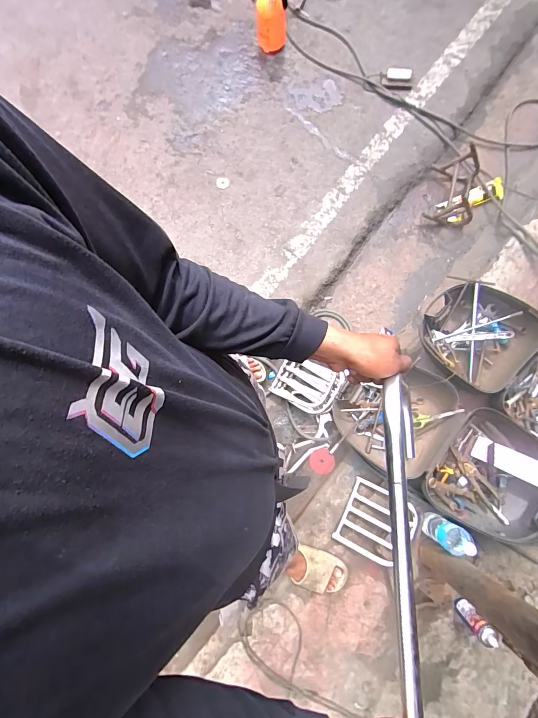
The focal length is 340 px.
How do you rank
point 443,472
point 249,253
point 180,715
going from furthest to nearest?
point 249,253
point 443,472
point 180,715

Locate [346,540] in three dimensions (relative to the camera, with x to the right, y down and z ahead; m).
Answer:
(0.283, 0.662, 1.234)

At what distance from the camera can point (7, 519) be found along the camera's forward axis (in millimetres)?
128

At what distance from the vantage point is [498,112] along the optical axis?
1.643m

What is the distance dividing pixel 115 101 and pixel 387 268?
5.298 ft

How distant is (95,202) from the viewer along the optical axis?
10.38 inches

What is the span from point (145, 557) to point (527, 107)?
91.83 inches

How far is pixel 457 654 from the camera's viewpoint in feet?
3.887

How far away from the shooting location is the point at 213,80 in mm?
1738

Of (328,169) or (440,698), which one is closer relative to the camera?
(440,698)

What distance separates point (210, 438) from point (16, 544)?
0.429 ft

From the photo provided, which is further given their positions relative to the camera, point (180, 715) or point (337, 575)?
point (337, 575)

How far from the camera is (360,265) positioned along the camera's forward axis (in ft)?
5.153

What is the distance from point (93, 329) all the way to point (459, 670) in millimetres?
1670

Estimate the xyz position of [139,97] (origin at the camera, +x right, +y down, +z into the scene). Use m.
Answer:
(-0.648, -1.307, 1.697)

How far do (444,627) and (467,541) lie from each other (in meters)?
0.469

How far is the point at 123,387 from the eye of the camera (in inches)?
6.75

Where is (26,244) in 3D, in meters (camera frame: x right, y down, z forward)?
(-0.113, -0.054, 0.158)

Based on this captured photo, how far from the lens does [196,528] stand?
223mm

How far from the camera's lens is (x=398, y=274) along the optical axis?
155.7cm

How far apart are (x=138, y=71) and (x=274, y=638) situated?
2651mm

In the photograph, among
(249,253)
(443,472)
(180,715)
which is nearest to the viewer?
(180,715)
